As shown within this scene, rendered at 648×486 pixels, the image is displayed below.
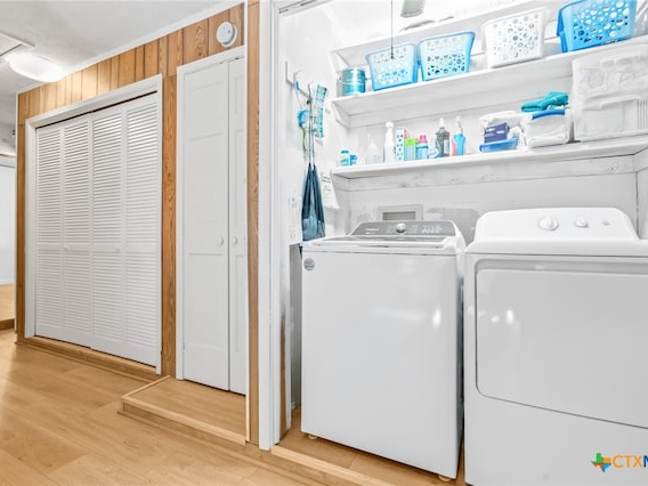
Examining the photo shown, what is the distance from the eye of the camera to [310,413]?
1580mm

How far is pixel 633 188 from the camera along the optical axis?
5.44ft

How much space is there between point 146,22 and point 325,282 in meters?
2.37

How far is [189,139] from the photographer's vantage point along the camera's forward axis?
2334 millimetres

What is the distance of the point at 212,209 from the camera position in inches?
88.6

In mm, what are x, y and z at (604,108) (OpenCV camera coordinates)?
(1245, -596, 1459)

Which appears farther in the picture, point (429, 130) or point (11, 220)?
point (11, 220)

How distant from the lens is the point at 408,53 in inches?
77.4

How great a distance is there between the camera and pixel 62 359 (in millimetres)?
2944

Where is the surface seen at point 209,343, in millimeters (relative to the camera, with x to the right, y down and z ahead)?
(-789, 695, 2255)

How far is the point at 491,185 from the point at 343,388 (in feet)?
4.68

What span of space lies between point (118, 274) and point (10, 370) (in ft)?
3.64

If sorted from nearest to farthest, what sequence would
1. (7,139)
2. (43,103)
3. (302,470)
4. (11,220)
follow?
1. (302,470)
2. (43,103)
3. (7,139)
4. (11,220)

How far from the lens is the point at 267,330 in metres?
1.55

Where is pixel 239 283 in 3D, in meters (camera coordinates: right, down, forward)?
(-0.56, 0.27, 2.16)

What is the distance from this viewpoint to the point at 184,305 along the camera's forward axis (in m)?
2.36

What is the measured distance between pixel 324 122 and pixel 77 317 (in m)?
2.89

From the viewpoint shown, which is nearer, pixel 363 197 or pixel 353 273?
pixel 353 273

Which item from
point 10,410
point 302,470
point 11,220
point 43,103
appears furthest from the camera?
point 11,220

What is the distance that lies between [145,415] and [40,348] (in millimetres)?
2161

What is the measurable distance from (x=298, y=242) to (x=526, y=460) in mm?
1329

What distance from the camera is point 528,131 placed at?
166 cm

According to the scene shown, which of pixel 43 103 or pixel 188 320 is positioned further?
pixel 43 103
